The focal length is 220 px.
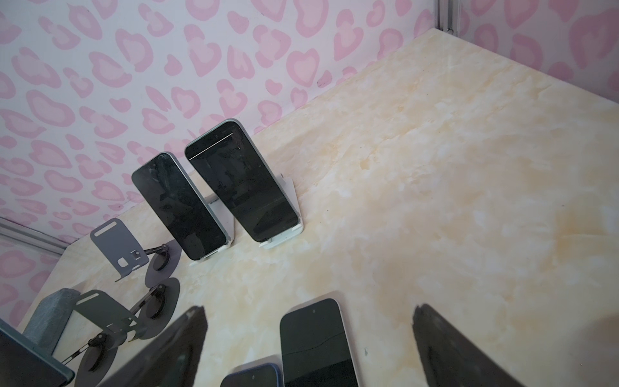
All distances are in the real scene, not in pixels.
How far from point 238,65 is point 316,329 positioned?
471mm

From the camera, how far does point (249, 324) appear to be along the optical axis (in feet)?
0.85

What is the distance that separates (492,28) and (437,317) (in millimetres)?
514

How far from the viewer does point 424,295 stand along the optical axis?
0.660ft

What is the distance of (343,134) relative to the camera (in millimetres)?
377

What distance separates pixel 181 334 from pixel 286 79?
499 mm

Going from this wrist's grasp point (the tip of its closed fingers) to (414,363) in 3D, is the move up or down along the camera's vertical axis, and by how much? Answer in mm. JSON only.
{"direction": "down", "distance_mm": 79}

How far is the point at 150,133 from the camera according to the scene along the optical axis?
0.52 meters

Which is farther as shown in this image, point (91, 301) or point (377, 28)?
point (377, 28)

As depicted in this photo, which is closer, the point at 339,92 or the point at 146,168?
the point at 146,168

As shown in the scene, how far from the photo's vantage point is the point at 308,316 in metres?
0.23

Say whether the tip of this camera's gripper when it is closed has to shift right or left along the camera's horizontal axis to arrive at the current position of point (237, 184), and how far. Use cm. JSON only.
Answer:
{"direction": "left", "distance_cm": 8.3}

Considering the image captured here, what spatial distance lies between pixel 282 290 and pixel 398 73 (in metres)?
0.40

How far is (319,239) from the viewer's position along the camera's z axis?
282mm

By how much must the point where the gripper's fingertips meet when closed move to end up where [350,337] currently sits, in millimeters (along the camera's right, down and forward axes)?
(41, 78, 114)

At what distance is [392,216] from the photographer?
0.841 ft

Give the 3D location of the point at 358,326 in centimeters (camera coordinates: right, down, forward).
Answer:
(5.0, 11.9, 21.1)

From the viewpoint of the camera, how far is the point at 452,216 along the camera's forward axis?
0.747 feet

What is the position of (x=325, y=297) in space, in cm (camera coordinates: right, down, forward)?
(2.0, 10.6, 24.0)

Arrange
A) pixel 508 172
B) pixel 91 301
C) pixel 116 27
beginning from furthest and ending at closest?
pixel 116 27 → pixel 91 301 → pixel 508 172

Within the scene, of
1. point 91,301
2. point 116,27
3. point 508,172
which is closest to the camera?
point 508,172

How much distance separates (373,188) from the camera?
28.9cm

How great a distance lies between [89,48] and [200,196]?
1.185 ft

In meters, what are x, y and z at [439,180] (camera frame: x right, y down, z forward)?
(0.157, -0.015, 0.255)

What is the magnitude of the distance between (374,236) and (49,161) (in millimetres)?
752

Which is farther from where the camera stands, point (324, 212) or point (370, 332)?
point (324, 212)

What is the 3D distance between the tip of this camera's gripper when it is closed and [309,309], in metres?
0.15
